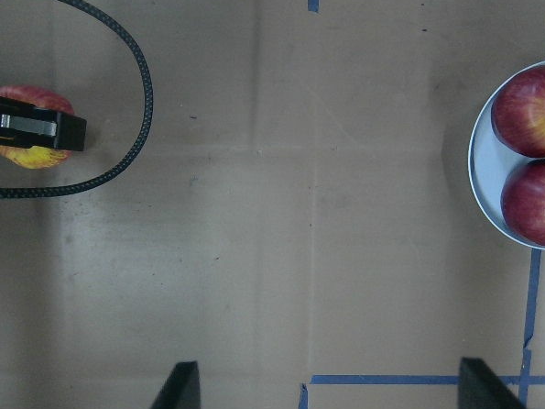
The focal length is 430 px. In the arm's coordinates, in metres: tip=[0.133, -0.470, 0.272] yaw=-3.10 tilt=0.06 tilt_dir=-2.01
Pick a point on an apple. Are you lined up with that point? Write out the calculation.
Apple: pixel (538, 111)
Spot straight below the gripper: (302, 260)
Offset right in the picture ≈ 0.197 m
Offset up in the picture ≈ 0.131 m
Picture right, in the arm's axes = (cos(yaw), sin(yaw)) = (cos(-3.10), sin(-3.10)) = (-0.999, -0.042)
Picture up, in the arm's axes = (-sin(yaw), cos(yaw)) = (0.042, -0.999)
Move = offset right · picture right + offset up · picture up = 0.197 · (-0.999, -0.042) + 0.131 · (0.042, -0.999) = (-0.191, -0.139) m
Goal = tip + move = (0.133, -0.470) + (-0.191, -0.139) = (-0.058, -0.609) m
Length of the move = √((-0.191)² + (-0.139)²) = 0.236 m
Lined up (within 0.02 m)? 0.236 ≥ 0.02, so no
